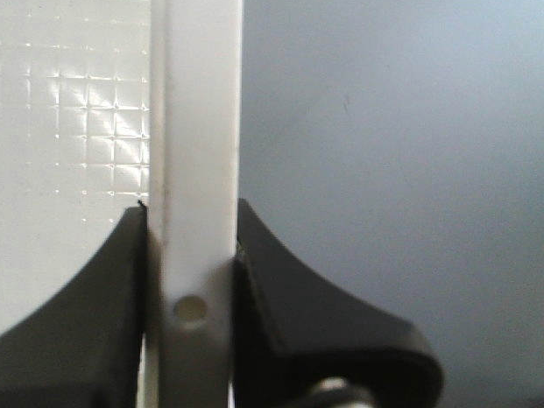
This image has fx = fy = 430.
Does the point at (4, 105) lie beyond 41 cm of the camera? No
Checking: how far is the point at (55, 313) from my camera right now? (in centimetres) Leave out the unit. 6.9
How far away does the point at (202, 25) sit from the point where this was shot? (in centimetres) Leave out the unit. 8.8
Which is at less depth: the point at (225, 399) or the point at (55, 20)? point at (225, 399)
